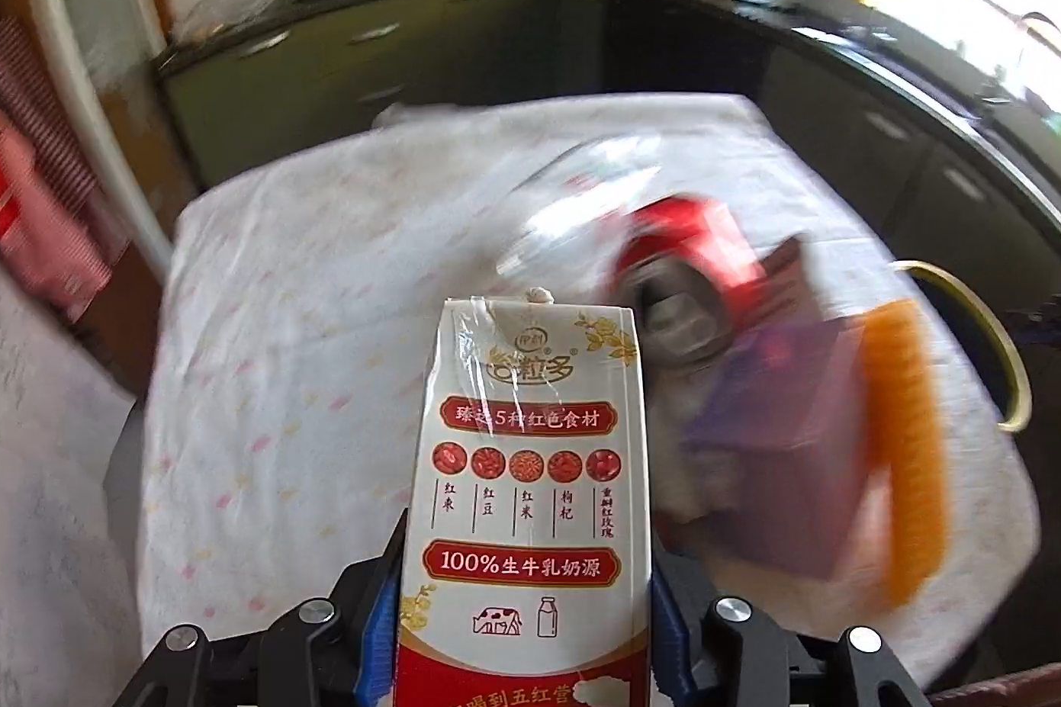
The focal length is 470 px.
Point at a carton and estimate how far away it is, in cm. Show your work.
Pixel: (524, 544)
Endpoints: (406, 534), (649, 548)
Size in pixels = sqrt((649 - 406)^2 + (548 - 534)^2) = 243 px
Actual size: about 5.1 cm
Distance from the camera = focal length * actual size / size in pixels = 470 * 5.1 / 243 = 9.9 cm
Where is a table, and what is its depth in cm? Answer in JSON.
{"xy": [278, 377], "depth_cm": 24.7}
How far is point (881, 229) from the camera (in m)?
0.67
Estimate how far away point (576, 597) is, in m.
0.09
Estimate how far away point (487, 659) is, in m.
0.08
